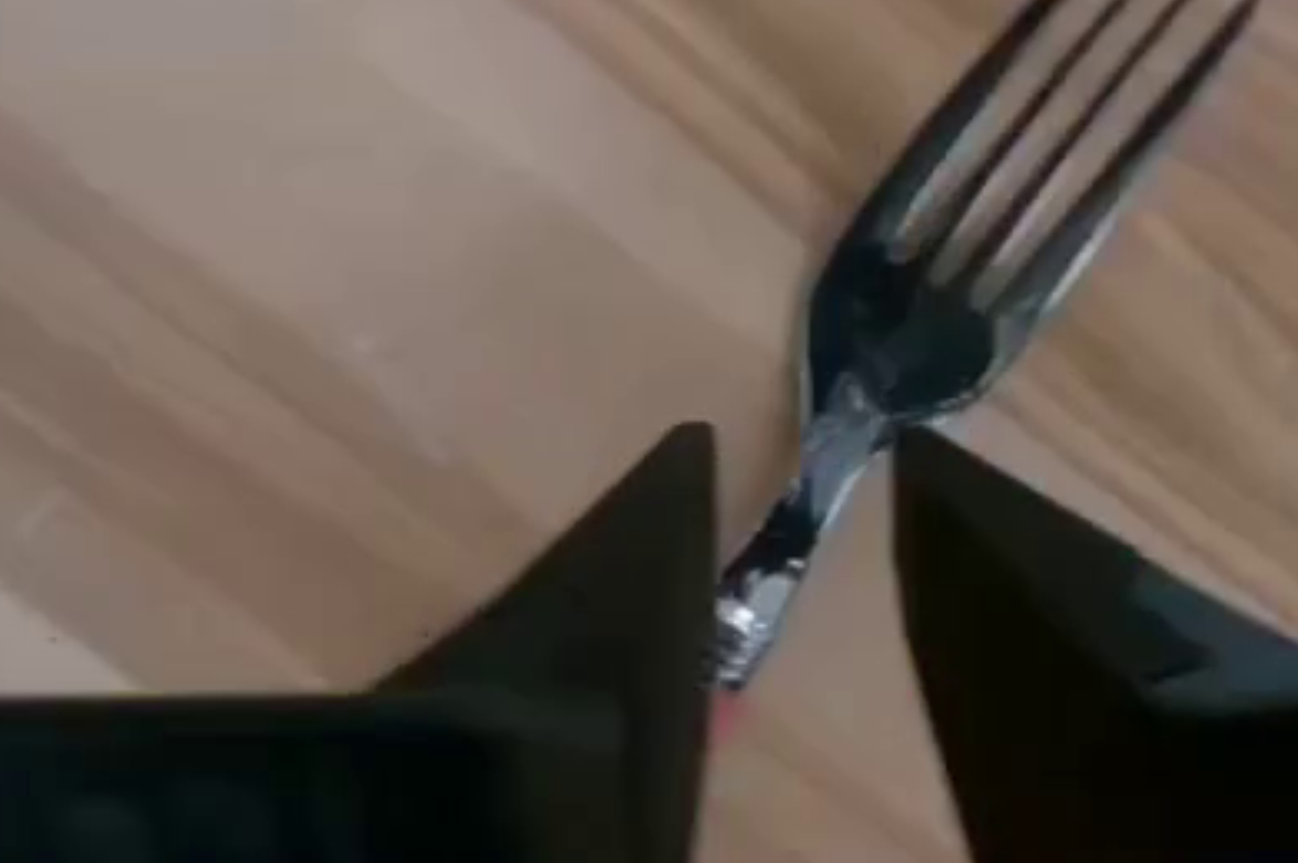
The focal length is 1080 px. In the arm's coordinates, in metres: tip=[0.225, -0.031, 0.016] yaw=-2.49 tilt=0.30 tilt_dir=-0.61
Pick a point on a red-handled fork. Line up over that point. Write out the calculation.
Red-handled fork: pixel (964, 250)
Going straight down, the gripper lands at: (817, 407)
Offset right in the image ≈ 0.018 m
Offset up in the image ≈ 0.020 m
Image right, in the arm's axes = (cos(yaw), sin(yaw)) = (cos(-2.49), sin(-2.49)) = (-0.795, -0.606)
Image up, in the arm's axes = (-sin(yaw), cos(yaw)) = (0.606, -0.795)
Move = offset right × image right + offset up × image up = 0.018 × (-0.795, -0.606) + 0.020 × (0.606, -0.795) = (-0.002, -0.027) m
Target = tip + move = (0.225, -0.031) + (-0.002, -0.027) = (0.223, -0.058) m
Length of the move = √((-0.002)² + (-0.027)²) = 0.027 m
Lined up to begin with (within 0.02 m)? 0.027 ≥ 0.02, so no
